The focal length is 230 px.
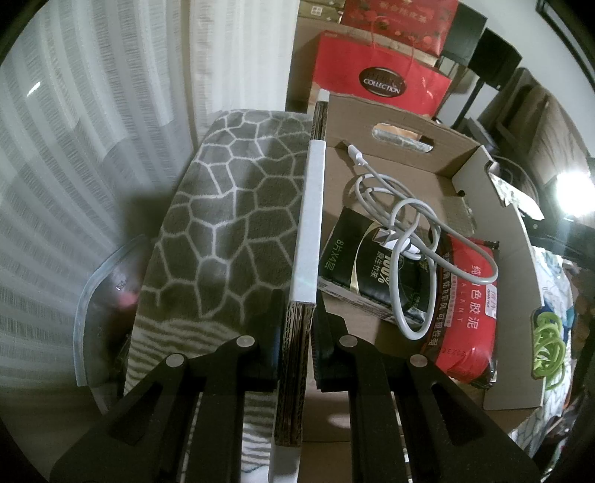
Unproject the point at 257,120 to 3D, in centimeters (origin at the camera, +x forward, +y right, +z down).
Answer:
(22.6, -4.2, -13.3)

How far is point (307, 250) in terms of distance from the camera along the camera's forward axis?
8.9 cm

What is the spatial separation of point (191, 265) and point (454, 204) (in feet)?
0.81

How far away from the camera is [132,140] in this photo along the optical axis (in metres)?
0.22

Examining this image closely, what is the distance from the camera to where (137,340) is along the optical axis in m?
0.12

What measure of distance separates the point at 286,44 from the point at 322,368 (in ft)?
1.42

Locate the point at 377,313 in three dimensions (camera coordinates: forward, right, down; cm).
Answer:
(12.8, 4.9, 4.4)

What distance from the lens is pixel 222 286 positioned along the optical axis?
0.14m

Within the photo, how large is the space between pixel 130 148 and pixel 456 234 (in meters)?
0.36

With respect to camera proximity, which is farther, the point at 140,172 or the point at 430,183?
the point at 140,172

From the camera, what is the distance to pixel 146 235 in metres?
0.34

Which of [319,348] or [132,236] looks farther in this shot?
[132,236]

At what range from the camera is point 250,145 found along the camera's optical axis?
0.20m

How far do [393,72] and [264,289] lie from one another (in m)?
0.53

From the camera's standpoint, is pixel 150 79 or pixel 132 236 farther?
pixel 132 236

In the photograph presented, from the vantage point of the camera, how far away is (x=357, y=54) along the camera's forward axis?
358 mm

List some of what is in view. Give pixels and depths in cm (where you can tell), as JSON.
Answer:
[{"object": "red packet", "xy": [469, 308], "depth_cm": 10.0}, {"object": "black tissue pack", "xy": [357, 268], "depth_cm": 12.1}, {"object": "open cardboard box", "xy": [439, 164], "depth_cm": 20.2}, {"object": "coiled white cable", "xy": [405, 238]}]

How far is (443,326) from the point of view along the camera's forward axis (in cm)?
10.4
